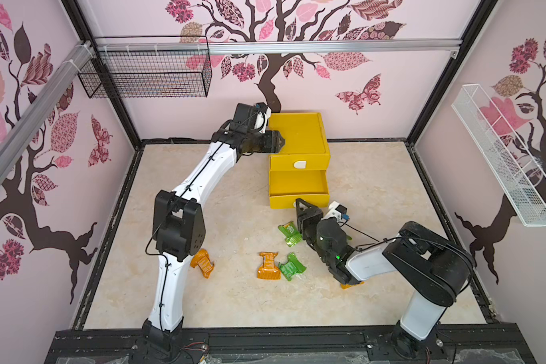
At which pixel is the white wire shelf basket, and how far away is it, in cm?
(489, 138), 85.8 cm
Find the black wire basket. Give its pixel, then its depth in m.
(104, 74), 0.997 m
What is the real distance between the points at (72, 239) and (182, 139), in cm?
55.8
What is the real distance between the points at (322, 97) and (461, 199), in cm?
59.8
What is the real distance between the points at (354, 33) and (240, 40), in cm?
37.2
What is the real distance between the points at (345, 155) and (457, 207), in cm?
42.4
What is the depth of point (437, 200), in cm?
110.0
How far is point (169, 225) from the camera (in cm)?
58.9
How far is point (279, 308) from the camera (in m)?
0.820
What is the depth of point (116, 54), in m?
0.931
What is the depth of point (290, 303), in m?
0.829
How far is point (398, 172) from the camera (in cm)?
114.6
